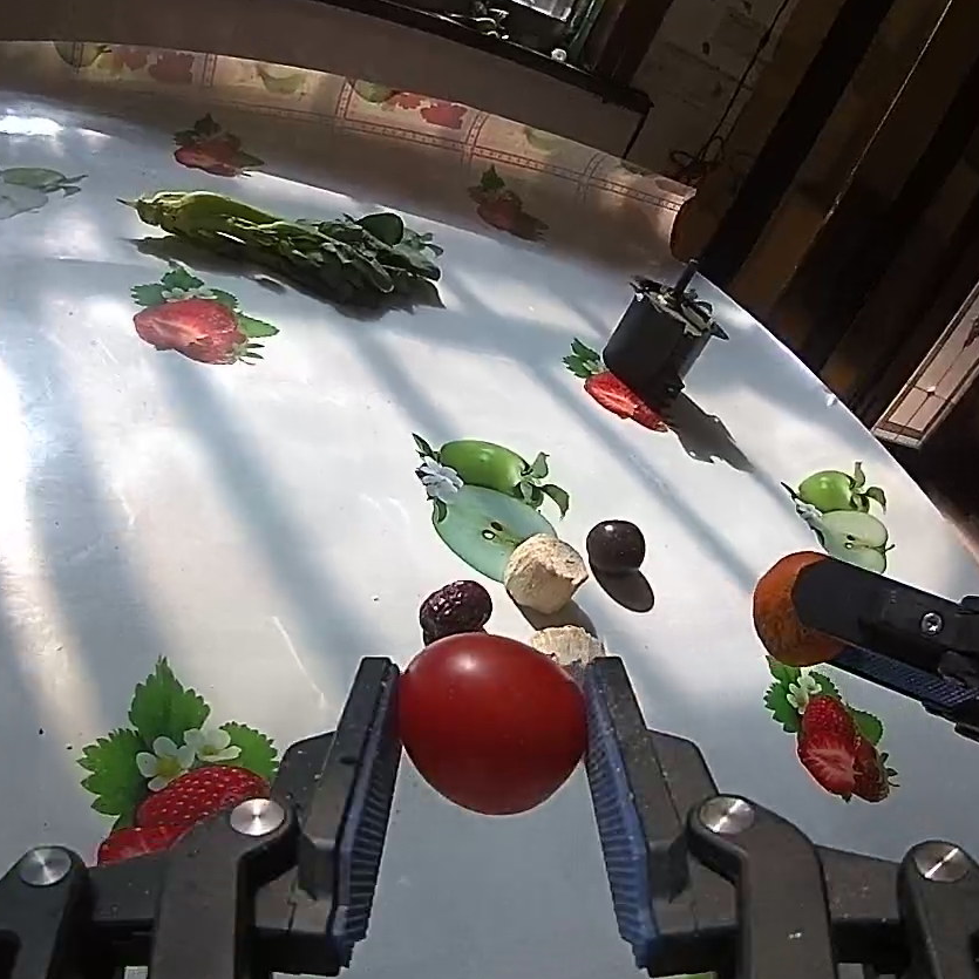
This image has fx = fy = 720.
In this picture, how far from the camera is the red tomato at pixel (491,722) in cm? 10.6 centimeters
Planning a pinch grasp on the red tomato at pixel (491,722): how wide is it in cm? 3.1 centimeters
